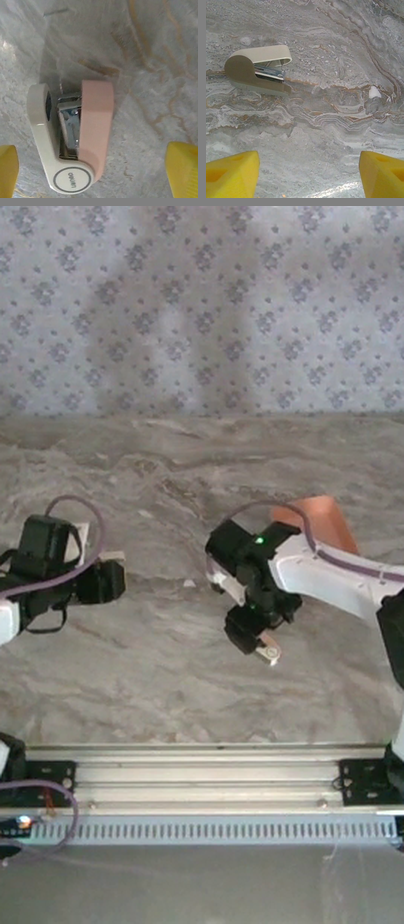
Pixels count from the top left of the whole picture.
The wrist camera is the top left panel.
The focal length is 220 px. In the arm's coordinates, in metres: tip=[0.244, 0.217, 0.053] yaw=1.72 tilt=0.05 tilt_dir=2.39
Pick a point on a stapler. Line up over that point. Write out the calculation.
Stapler: pixel (97, 127)
Spot straight below the gripper: (89, 129)
Gap right in the image ≈ 0.004 m
Gap up in the image ≈ 0.001 m
Image right, in the arm's axes = (cos(yaw), sin(yaw)) = (cos(1.72), sin(1.72)) = (-0.149, 0.989)
Image up, in the arm's axes = (-sin(yaw), cos(yaw)) = (-0.989, -0.149)
Move = gap right * image right + gap up * image up = 0.004 * (-0.149, 0.989) + 0.001 * (-0.989, -0.149) = (-0.002, 0.004) m
Goal = tip + move = (0.244, 0.217) + (-0.002, 0.004) = (0.242, 0.221) m
Distance to move = sqrt((-0.002)^2 + 0.004^2) = 0.004 m
Lined up before the move (within 0.02 m)? 0.004 < 0.02, so yes
